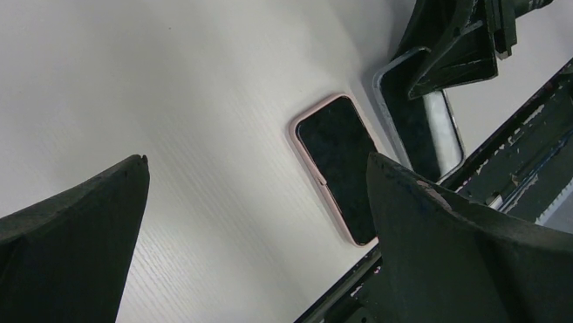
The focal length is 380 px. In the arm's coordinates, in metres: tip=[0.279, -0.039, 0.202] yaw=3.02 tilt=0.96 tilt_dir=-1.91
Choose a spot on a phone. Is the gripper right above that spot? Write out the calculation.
Phone: at (335, 146)
Spot straight below the gripper: (191, 145)
Offset right in the image ≈ 0.140 m
Offset up in the image ≈ -0.002 m
Image right, in the arm's axes = (cos(yaw), sin(yaw)) = (cos(3.02), sin(3.02)) = (-0.993, 0.121)
Image up, in the arm's axes = (-sin(yaw), cos(yaw)) = (-0.121, -0.993)
Move = offset right · image right + offset up · image up = 0.140 · (-0.993, 0.121) + (-0.002) · (-0.121, -0.993) = (-0.139, 0.019) m
Goal = tip + move = (0.279, -0.039) + (-0.139, 0.019) = (0.140, -0.020) m
Length of the move = √((-0.139)² + 0.019²) = 0.140 m
Lined up (within 0.02 m)? 0.140 ≥ 0.02, so no
